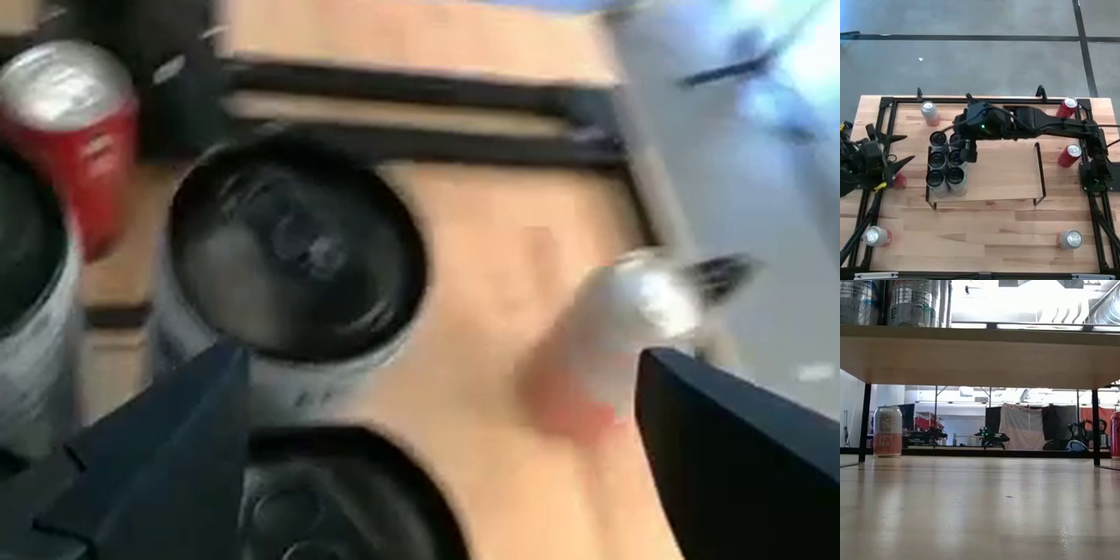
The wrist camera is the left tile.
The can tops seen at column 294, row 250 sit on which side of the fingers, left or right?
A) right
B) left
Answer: B
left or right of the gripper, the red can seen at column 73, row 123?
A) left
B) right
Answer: A
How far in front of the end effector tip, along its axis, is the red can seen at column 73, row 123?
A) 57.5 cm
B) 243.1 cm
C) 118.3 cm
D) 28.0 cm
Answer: D
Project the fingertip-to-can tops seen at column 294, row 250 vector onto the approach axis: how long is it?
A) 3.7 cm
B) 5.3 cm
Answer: B
